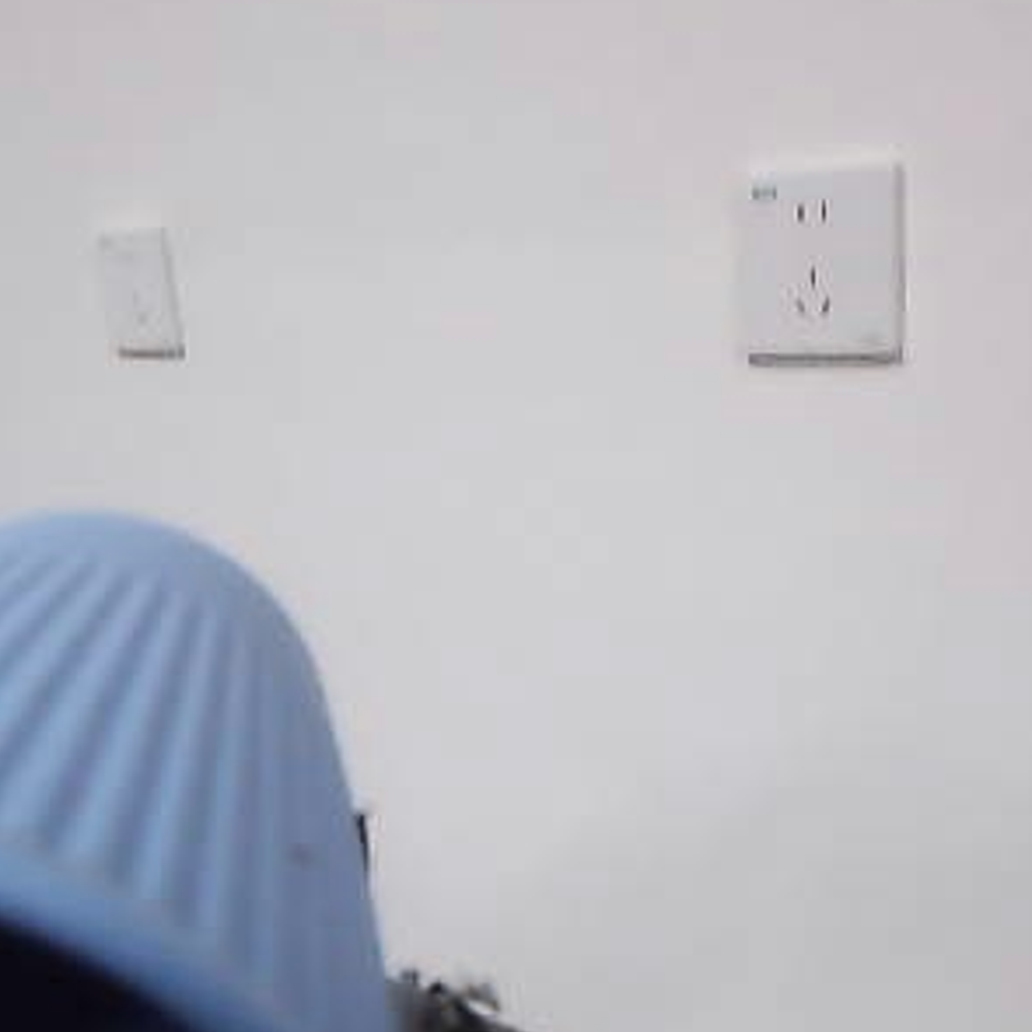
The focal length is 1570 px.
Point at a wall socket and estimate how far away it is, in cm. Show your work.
Pixel: (823, 253)
Opposite edges: (820, 166), (820, 365)
Apparent span = 365 - 166 = 199 px
Actual span ≈ 8.9 cm
Depth = focal length * actual span / apparent span = 1570 * 8.9 / 199 = 70.2 cm
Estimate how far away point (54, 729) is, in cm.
11.1
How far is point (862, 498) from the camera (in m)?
0.760
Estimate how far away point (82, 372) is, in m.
1.137
